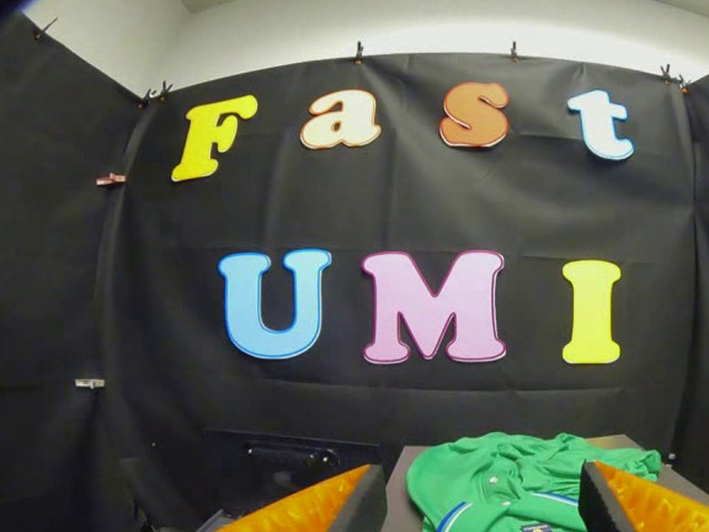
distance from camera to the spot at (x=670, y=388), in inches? The depth is 30.7 inches.
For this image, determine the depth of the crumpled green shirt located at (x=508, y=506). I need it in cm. 30.3 centimetres.
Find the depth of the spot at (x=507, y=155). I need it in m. Approximately 1.004 metres.
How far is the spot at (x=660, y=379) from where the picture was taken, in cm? That's 79.1 centimetres.
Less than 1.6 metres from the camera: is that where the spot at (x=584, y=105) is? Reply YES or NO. YES
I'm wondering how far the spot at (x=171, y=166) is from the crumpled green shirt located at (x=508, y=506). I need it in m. Roughly 1.371 metres in a straight line.
